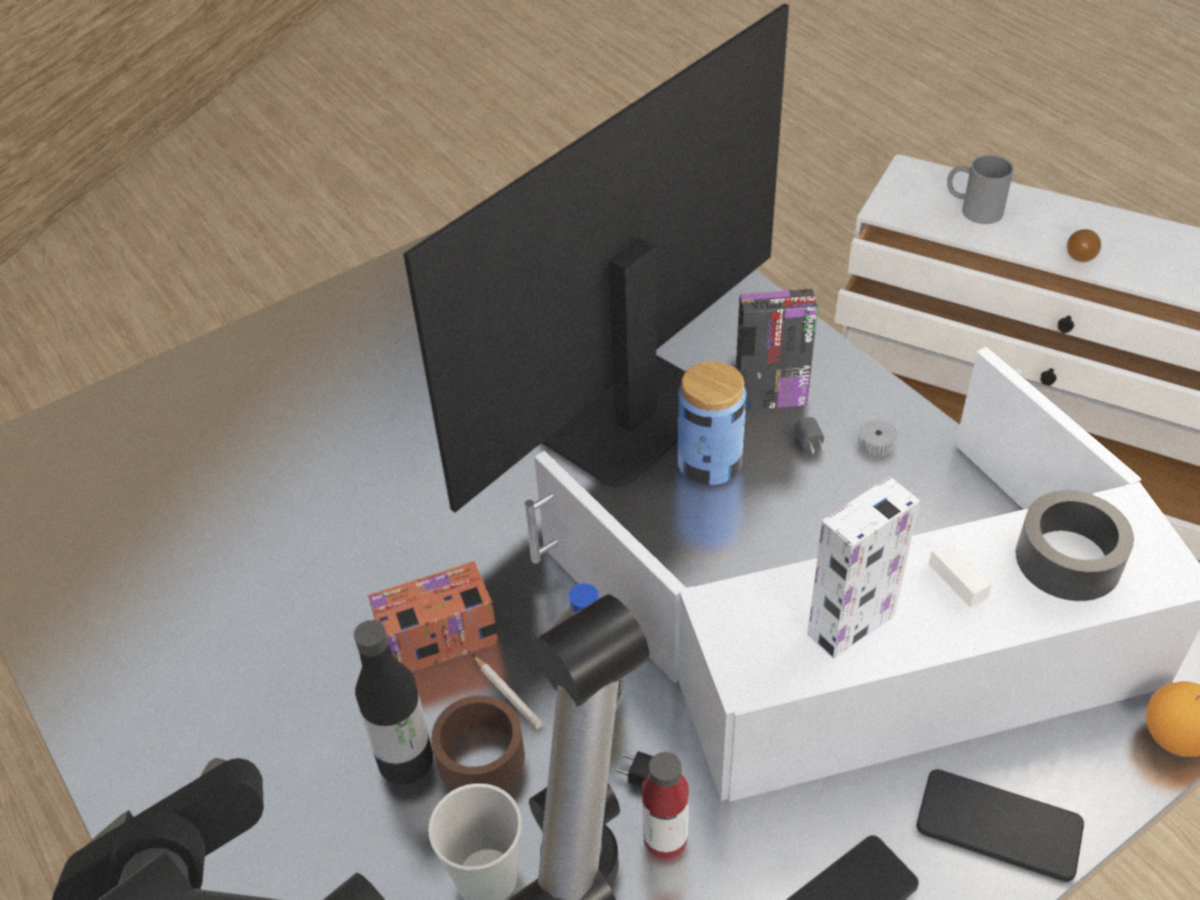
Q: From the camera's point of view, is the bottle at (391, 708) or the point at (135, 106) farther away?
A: The point at (135, 106)
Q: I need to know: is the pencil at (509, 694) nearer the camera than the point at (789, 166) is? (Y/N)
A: Y
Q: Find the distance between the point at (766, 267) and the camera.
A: Approx. 2.93 metres
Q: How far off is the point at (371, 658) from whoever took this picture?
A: Approx. 1.23 metres
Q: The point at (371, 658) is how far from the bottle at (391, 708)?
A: Approx. 0.07 metres
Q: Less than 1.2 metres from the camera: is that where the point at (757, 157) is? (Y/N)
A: N
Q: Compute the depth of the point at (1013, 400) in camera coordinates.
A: Approx. 1.53 metres
